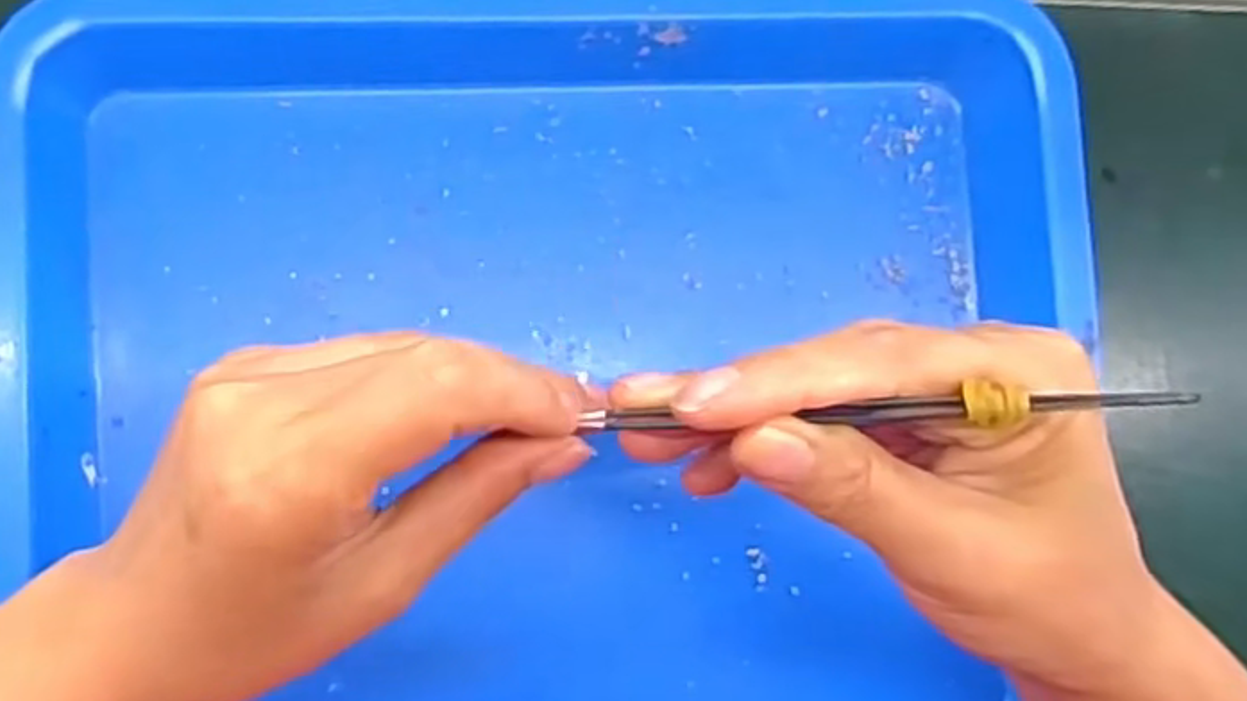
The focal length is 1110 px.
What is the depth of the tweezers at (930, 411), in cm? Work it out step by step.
Edges: (582, 422), (1196, 403)
Actual size across the line of sight ≈ 12.9 cm
Apparent size = √((1196 − 582)² + (422 − 403)²) = 614 px
Distance from the camera = focal length × actual size / apparent size = 1110 × 12.9 / 614 = 23.3 cm
